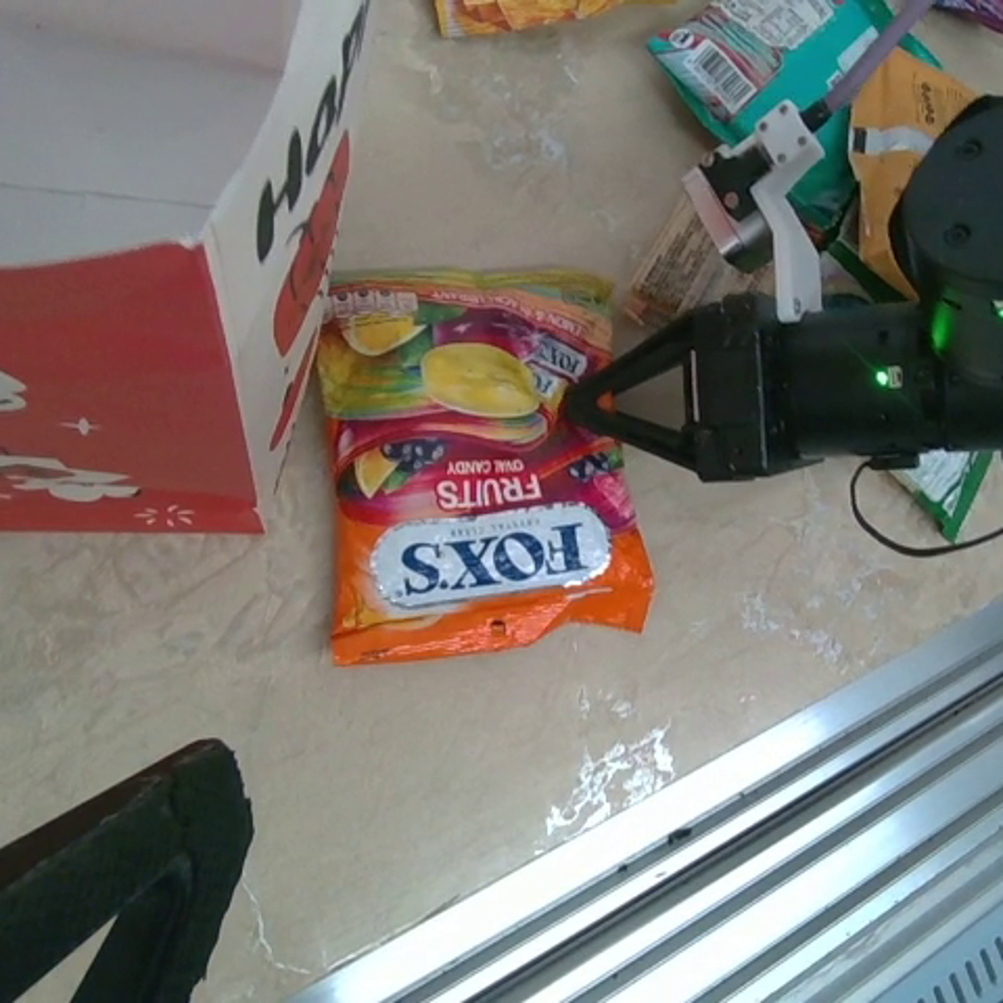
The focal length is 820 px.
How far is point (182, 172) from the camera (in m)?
0.339
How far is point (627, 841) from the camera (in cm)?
35.7
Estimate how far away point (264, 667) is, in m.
0.319
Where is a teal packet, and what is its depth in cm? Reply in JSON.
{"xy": [744, 57], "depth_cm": 40.7}
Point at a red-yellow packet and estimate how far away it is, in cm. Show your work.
Position in the image: (490, 533)
Endpoints: (475, 274), (494, 650)
Size in the image = sqrt((494 - 475)^2 + (650 - 274)^2) = 376 px
Real size: about 16.2 cm
Distance from the camera = focal length * real size / size in the image = 820 * 16.2 / 376 = 35.3 cm
